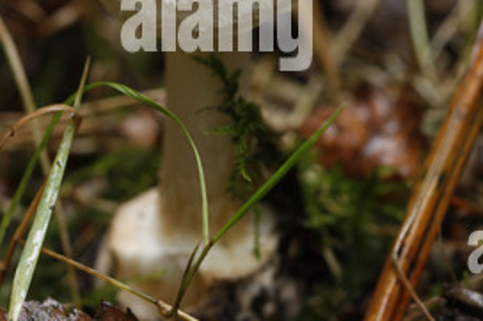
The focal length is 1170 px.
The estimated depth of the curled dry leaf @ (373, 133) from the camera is 26 cm.
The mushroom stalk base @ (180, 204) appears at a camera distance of 22 cm.
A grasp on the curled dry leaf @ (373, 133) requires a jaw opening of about 2 cm.
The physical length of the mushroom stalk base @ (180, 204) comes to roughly 5 cm.
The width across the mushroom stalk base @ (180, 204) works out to 3 cm.
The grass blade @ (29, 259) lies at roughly 18 cm from the camera.
